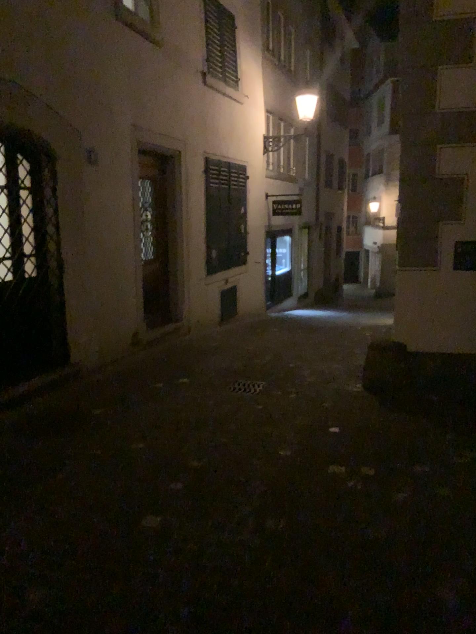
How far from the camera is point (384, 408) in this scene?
15.0 ft

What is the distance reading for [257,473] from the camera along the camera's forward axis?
3451mm

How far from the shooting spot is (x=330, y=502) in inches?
119

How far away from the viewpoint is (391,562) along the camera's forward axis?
2.45 m

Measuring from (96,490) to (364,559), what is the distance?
1635mm

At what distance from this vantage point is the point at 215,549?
2611 mm

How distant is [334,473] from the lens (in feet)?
11.2

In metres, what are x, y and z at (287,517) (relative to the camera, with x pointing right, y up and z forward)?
(0.27, -1.13, 2.89)

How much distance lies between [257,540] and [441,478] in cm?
130

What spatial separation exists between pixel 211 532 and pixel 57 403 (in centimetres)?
255

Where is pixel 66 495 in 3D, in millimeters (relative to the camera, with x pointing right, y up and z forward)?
(-1016, -1108, 3178)

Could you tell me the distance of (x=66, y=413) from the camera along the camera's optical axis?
15.0ft

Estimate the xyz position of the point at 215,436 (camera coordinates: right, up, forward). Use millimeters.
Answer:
(-165, -975, 4117)

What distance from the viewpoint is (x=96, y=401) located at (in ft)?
16.1

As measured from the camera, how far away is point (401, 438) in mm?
3936
